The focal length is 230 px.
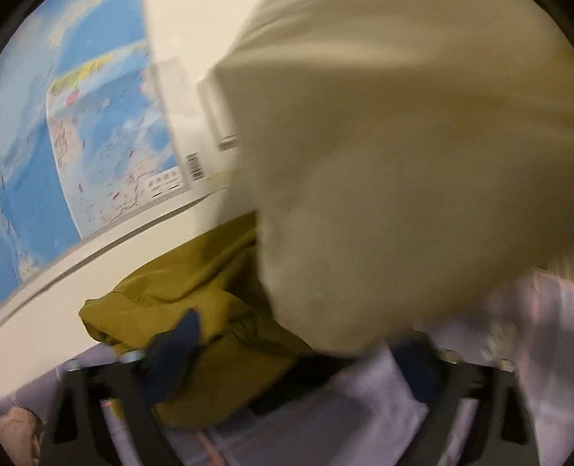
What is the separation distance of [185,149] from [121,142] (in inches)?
2.80

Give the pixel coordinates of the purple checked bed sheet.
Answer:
(363,407)

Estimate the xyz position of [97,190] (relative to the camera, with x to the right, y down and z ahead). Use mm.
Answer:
(-192, -46, 175)

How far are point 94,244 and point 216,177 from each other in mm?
155

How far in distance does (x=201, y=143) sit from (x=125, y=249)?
130 millimetres

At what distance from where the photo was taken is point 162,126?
179 mm

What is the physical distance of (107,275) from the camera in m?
0.195

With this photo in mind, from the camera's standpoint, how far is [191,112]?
0.183m

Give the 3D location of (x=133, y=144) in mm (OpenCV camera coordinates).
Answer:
(-147, -86, 175)

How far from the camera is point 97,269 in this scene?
191mm

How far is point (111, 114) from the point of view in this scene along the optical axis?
16.0 centimetres

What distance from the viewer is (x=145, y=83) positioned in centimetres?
16.2

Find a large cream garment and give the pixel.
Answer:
(400, 166)

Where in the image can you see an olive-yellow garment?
(213, 304)

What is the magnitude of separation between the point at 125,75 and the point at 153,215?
0.157 metres

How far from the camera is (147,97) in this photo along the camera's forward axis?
0.167 metres

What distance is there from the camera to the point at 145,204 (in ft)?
0.629
